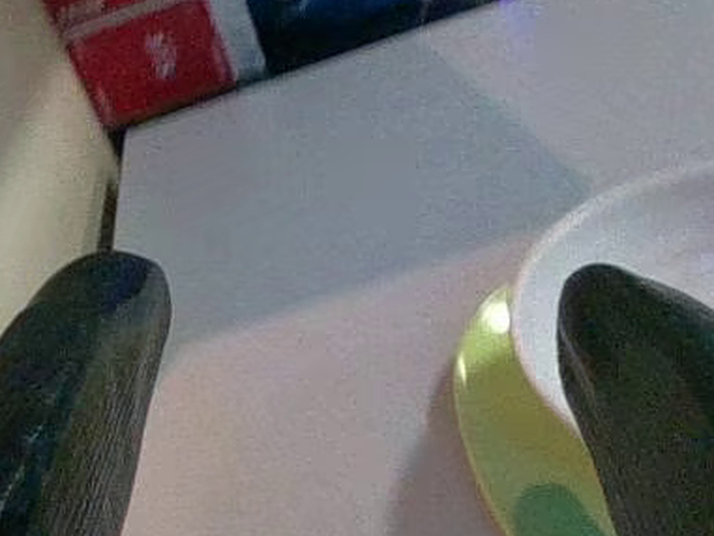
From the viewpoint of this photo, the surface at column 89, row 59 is 71.2 centimeters away.
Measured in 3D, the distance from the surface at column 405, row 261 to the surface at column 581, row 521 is 19.2 centimeters.
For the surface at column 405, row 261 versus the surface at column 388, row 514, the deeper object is the surface at column 405, row 261.
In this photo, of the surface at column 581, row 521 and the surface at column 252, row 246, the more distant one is the surface at column 252, row 246.
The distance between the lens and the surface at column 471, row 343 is 31.7 centimeters.
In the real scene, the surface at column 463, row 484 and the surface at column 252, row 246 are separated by 23.4 centimeters, point to point.
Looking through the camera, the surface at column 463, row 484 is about 28.2 centimeters away.
